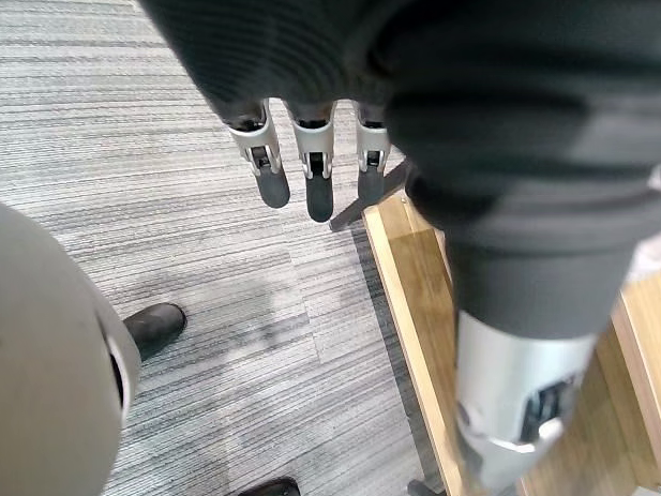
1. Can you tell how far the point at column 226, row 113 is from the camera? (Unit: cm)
8.2 centimetres
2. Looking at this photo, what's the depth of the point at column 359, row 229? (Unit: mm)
665 millimetres
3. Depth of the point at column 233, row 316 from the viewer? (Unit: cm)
53.8 centimetres
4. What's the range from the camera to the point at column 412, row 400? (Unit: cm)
63.3 centimetres
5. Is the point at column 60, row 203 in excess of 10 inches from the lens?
yes
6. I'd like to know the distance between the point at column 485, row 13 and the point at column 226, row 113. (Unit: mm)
60 millimetres
